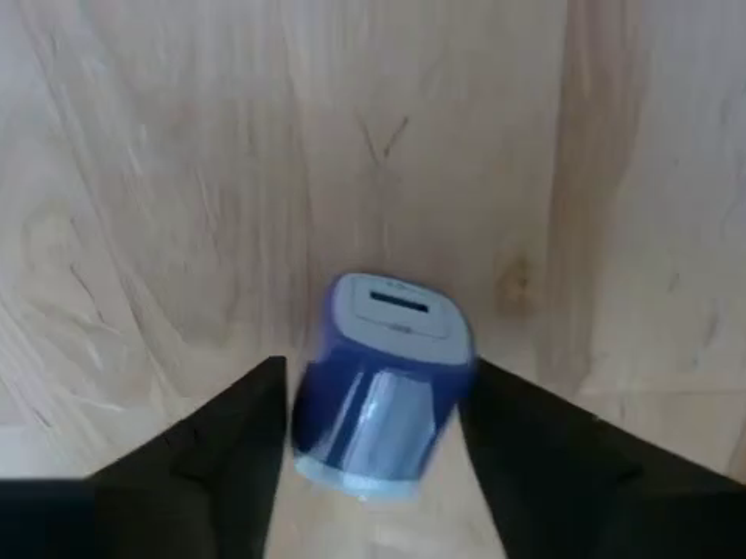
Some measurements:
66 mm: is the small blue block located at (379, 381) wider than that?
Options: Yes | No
No

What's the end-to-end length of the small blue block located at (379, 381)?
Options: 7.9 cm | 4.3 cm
4.3 cm

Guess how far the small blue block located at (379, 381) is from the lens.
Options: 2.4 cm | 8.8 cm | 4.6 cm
8.8 cm

